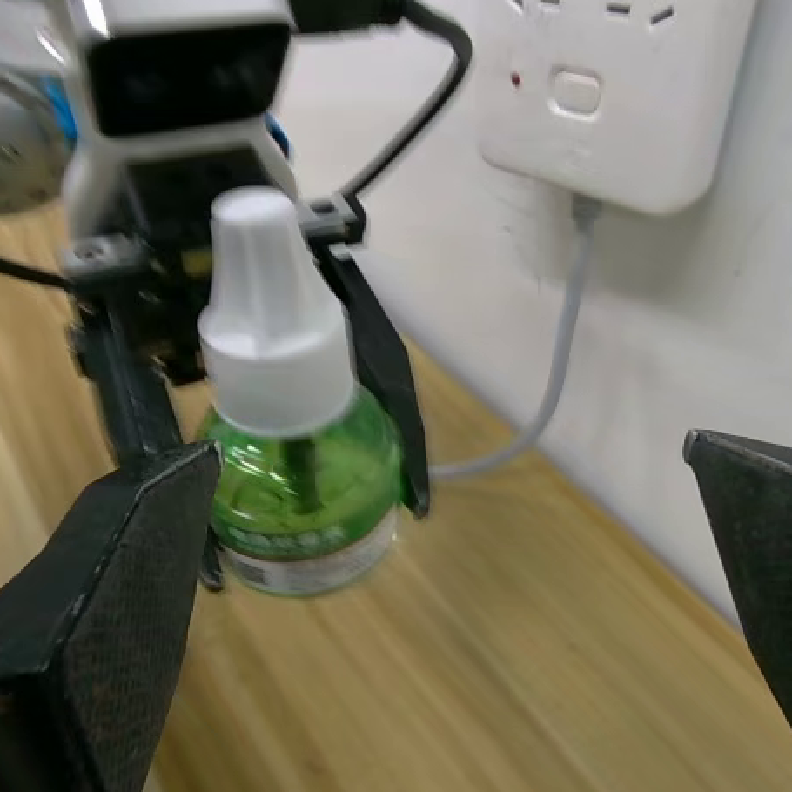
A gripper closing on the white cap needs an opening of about 26 mm.
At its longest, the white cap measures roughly 46 mm.
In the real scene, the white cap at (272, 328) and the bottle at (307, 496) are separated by 36 mm, point to point.
